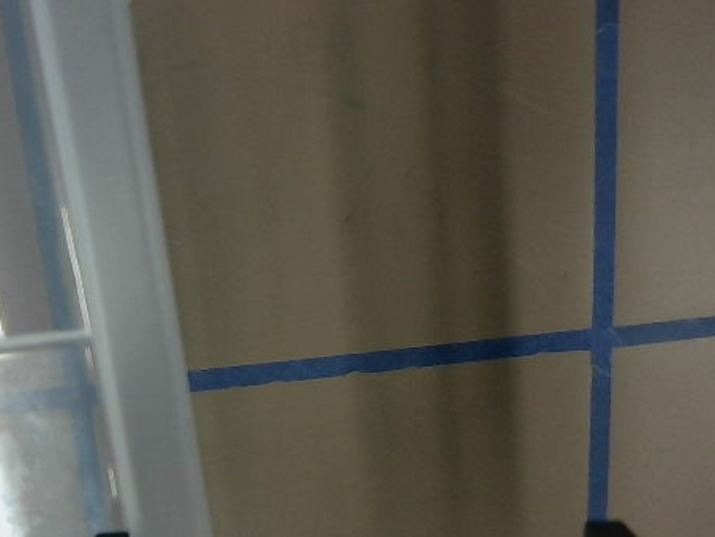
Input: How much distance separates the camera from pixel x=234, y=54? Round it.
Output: 29 centimetres
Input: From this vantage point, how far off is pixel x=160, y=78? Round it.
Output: 29 centimetres
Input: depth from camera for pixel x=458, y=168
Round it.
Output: 32 centimetres
